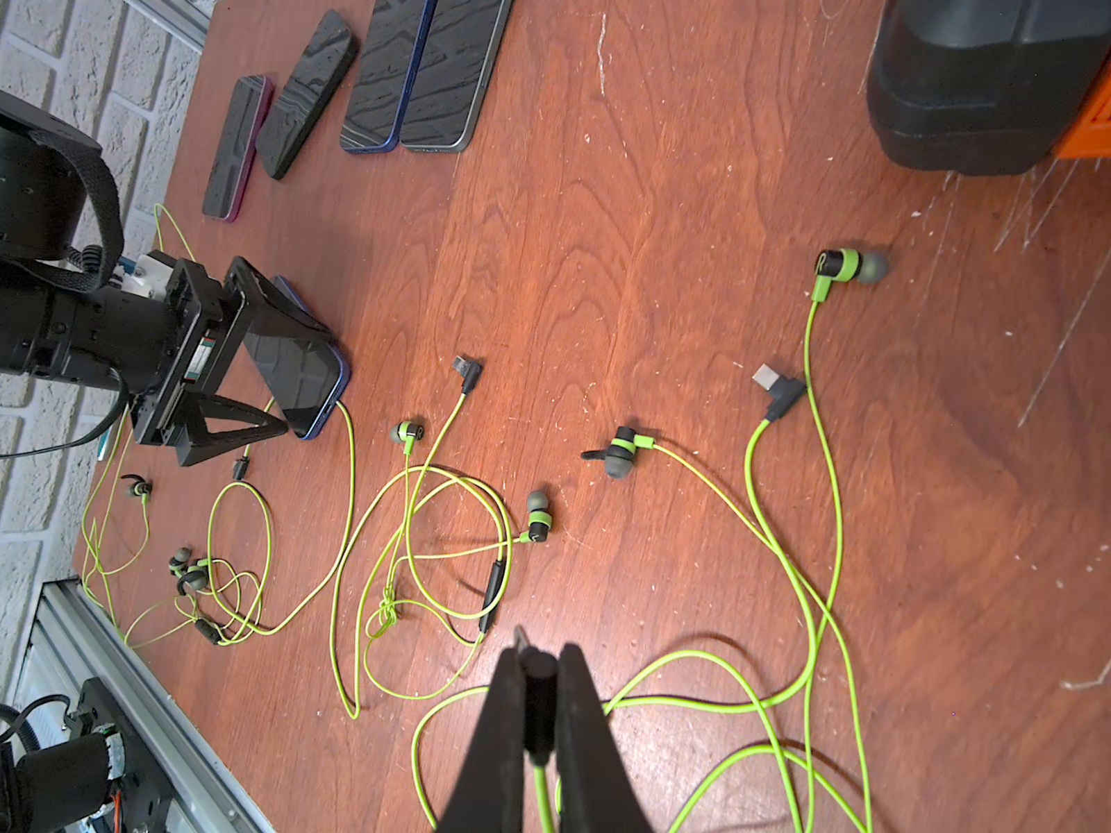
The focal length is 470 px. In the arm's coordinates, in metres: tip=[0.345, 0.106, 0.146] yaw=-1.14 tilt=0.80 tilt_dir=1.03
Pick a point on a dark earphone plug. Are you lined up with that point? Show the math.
Dark earphone plug: pixel (539, 693)
Where the gripper would land, going straight down: (546, 676)
Error right in the picture ≈ 0.007 m
Error up in the picture ≈ 0.003 m
Picture right, in the arm's axes = (cos(yaw), sin(yaw)) = (cos(-1.14), sin(-1.14)) = (0.418, -0.909)
Picture up, in the arm's axes = (-sin(yaw), cos(yaw)) = (0.909, 0.418)
Move = error right * picture right + error up * picture up = 0.007 * (0.418, -0.909) + 0.003 * (0.909, 0.418) = (0.006, -0.005) m
Goal = tip + move = (0.345, 0.106) + (0.006, -0.005) = (0.351, 0.101) m
Distance to move = sqrt(0.006^2 + (-0.005)^2) = 0.008 m
Lined up (within 0.02 m)? 0.008 < 0.02, so yes
